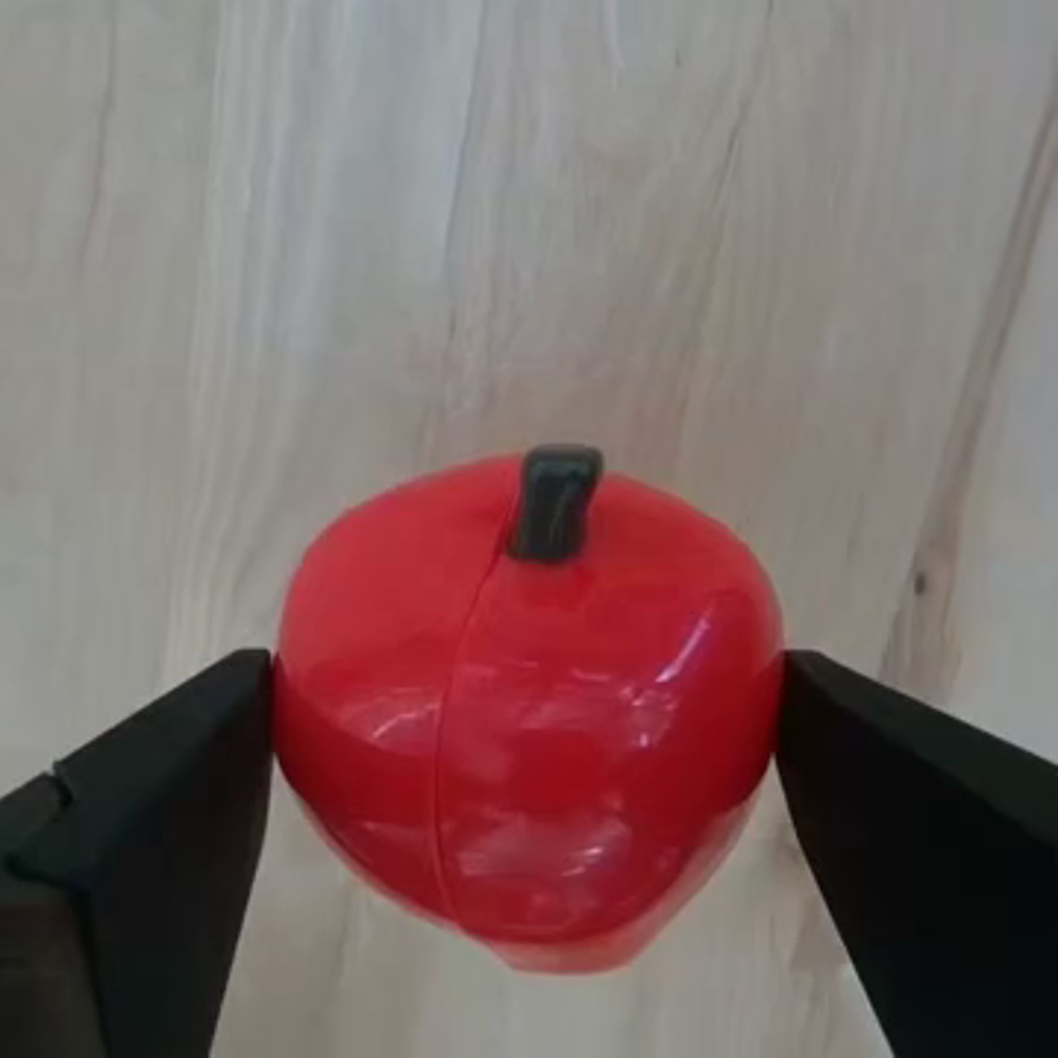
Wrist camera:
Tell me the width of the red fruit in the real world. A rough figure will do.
Roughly 0.05 m.
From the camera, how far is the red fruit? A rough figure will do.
Roughly 0.09 m.
